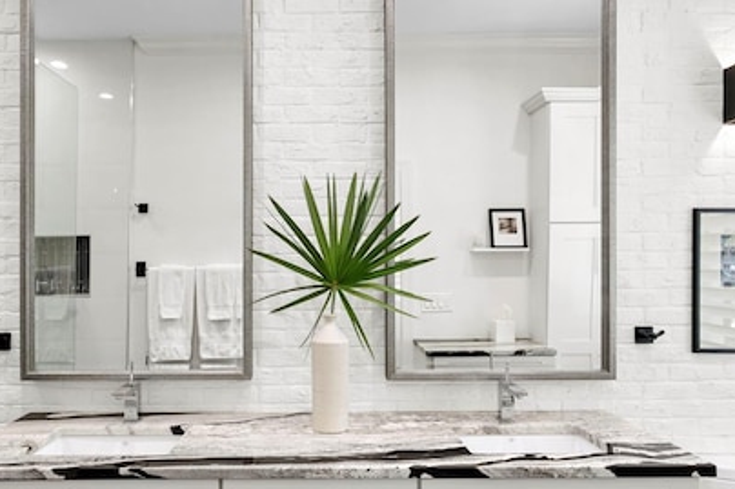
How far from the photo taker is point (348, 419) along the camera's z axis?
230 cm

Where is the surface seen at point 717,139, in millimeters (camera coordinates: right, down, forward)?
(1166, -350, 2504)

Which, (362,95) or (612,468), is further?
(362,95)

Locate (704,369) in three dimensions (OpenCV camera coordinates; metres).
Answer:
(1.13, 0.42, 2.49)

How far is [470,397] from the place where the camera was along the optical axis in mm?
2447

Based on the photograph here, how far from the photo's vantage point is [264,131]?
2.42 m

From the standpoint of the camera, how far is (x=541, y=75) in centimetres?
243

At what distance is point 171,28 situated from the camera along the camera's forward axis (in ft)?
7.82

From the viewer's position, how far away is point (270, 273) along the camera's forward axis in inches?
94.8

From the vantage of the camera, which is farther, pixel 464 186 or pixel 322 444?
pixel 464 186

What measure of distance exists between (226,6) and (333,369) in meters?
1.23

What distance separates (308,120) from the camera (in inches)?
95.8

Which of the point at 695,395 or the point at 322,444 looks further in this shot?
the point at 695,395

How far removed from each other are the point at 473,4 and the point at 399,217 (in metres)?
0.74

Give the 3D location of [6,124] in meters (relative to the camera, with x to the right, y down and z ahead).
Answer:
(-1.19, -0.39, 2.37)

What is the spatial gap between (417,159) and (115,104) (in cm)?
100

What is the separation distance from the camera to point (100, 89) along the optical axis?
235 centimetres

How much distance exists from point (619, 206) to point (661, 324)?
42 cm

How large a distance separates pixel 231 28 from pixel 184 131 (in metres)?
0.37

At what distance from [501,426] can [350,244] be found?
2.40ft

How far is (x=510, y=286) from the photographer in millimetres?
2396
